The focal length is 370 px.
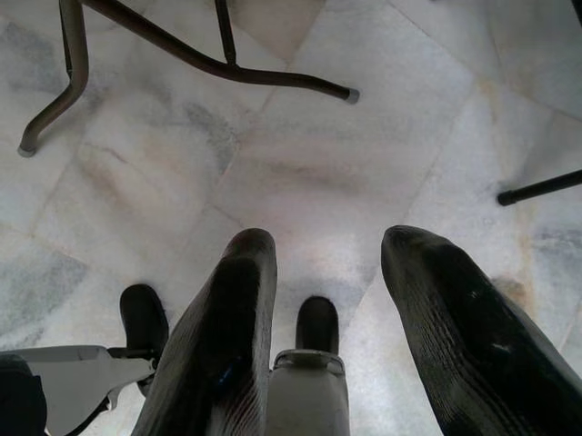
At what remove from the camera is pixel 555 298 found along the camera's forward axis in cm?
63.3

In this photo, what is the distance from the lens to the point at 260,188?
0.676 metres

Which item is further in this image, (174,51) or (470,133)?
(470,133)

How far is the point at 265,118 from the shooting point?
693mm

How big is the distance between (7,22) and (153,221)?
53.4 centimetres

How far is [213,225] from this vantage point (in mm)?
672

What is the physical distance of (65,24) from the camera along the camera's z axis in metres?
0.423

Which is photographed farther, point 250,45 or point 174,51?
point 250,45

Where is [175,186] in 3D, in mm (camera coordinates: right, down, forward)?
(-219, -53, 687)

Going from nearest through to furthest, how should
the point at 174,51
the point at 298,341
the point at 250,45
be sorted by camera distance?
1. the point at 174,51
2. the point at 298,341
3. the point at 250,45

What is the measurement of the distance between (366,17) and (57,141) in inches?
25.70

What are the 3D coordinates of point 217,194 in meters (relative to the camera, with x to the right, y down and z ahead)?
(-0.137, -0.037, 0.679)

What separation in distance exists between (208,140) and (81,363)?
43.5 cm

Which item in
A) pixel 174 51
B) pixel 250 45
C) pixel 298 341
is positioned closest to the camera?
pixel 174 51

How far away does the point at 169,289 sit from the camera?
66.1 centimetres

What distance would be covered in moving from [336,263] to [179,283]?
284mm

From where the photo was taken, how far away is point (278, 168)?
67.9 centimetres

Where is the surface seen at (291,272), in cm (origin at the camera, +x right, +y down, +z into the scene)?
(-0.1, 10.2, 65.3)

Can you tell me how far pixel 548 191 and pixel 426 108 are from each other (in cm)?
24.7

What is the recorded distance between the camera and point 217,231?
67.0 centimetres

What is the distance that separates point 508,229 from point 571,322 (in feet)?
0.618

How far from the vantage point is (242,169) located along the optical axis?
2.240 ft

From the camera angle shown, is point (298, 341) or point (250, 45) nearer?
point (298, 341)
